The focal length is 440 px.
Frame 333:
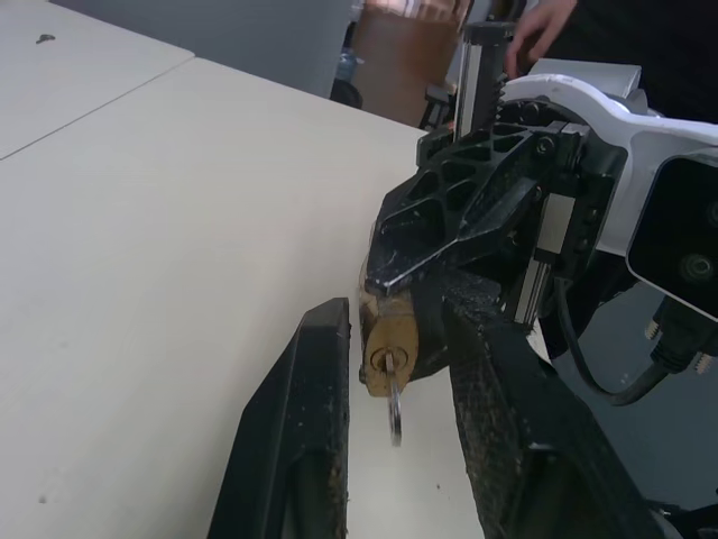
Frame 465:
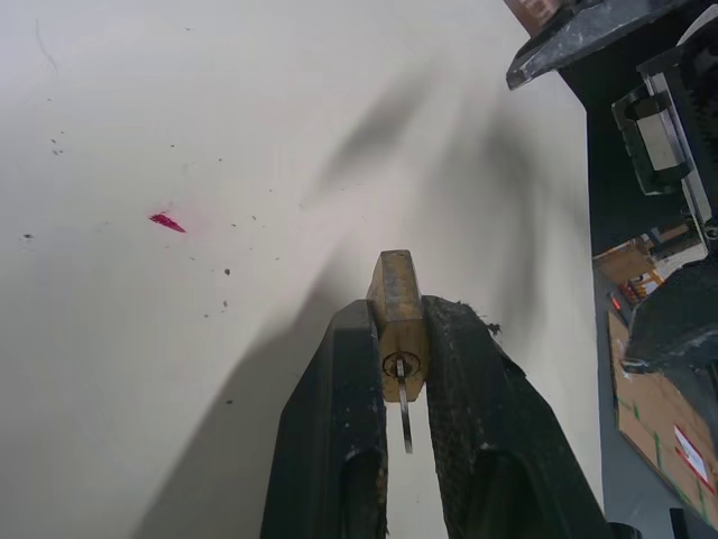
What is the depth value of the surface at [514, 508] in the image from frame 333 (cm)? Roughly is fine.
6 cm
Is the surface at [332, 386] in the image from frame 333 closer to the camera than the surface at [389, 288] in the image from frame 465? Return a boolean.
true
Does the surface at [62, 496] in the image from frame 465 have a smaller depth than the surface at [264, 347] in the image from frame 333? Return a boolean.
true
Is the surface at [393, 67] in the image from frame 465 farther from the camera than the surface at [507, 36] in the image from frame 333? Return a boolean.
true
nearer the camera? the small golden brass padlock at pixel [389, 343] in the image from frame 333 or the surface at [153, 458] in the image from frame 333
the small golden brass padlock at pixel [389, 343] in the image from frame 333
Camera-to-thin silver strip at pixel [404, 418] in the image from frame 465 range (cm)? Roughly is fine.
9 cm
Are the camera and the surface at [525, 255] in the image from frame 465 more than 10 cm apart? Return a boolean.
true
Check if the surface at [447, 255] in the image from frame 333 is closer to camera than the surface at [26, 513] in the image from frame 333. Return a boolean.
true
